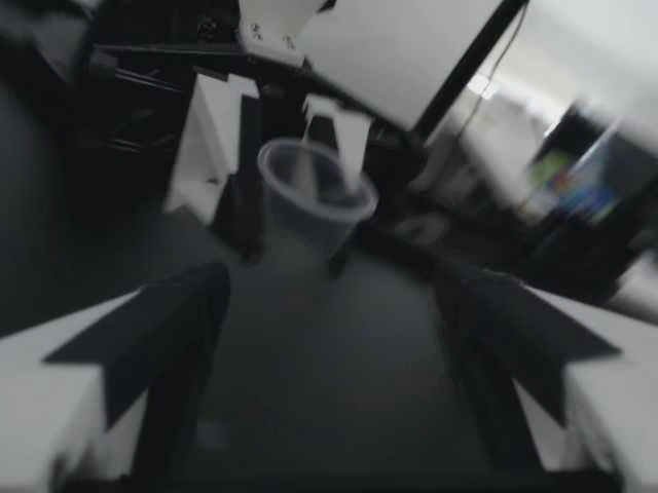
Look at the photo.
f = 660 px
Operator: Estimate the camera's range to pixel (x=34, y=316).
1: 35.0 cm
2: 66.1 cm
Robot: 1
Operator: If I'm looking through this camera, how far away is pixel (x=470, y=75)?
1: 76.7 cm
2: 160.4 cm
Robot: 1
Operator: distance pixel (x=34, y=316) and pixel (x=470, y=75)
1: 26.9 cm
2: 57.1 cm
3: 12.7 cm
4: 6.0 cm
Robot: 2
